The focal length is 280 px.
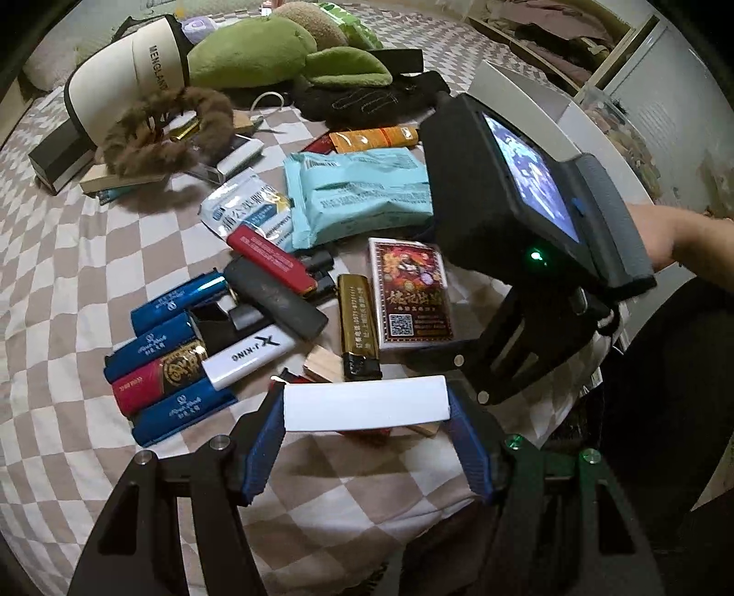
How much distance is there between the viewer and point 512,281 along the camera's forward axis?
91 millimetres

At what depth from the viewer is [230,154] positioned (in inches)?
8.30

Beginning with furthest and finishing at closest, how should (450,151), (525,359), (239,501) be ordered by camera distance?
(525,359) > (450,151) > (239,501)

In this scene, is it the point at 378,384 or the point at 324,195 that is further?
the point at 324,195

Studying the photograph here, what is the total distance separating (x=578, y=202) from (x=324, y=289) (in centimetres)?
16.4

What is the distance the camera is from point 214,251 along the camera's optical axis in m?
0.20

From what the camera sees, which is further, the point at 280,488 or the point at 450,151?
the point at 280,488

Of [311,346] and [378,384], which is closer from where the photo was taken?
[378,384]

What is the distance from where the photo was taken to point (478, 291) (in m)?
0.23

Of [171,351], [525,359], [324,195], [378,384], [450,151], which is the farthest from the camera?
[324,195]

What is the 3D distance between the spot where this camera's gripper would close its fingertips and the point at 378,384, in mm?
24

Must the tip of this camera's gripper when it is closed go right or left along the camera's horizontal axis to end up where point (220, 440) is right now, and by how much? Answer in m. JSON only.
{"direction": "left", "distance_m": 0.045}

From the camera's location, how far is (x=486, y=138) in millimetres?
77

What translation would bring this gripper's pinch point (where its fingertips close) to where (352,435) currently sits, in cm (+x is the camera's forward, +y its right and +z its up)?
(3.5, -0.8, -4.1)

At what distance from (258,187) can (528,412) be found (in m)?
0.30

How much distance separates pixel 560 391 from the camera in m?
0.22

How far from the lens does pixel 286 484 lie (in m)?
0.14

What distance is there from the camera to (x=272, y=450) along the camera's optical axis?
0.09 metres

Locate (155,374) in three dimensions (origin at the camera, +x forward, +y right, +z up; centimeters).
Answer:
(14.1, -13.4, -3.8)

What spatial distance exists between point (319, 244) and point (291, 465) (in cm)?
15.9

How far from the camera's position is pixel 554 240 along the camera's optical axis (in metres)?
0.07

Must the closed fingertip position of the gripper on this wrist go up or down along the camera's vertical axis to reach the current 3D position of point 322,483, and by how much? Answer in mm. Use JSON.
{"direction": "down", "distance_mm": 69}

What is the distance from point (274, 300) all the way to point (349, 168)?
0.12m

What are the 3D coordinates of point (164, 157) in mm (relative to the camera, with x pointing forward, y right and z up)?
(159, -163, 128)

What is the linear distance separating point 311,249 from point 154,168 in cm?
15.9

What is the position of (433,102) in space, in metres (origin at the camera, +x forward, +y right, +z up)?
(0.337, 0.107, 0.329)

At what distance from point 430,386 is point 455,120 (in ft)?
0.36
